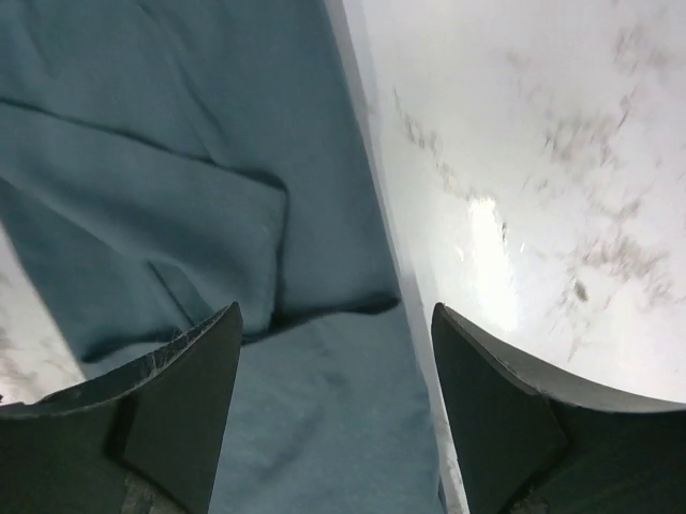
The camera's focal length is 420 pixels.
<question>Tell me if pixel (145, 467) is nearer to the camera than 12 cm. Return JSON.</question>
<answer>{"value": true}</answer>
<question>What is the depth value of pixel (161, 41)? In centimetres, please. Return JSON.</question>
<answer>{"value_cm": 23}</answer>
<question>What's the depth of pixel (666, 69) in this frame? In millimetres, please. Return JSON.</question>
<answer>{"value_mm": 199}</answer>
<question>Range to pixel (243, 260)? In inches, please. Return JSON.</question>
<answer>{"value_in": 10}</answer>
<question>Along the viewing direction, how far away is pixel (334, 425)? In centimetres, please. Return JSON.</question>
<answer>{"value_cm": 28}</answer>
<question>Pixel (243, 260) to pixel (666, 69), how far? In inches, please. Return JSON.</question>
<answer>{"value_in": 9}</answer>
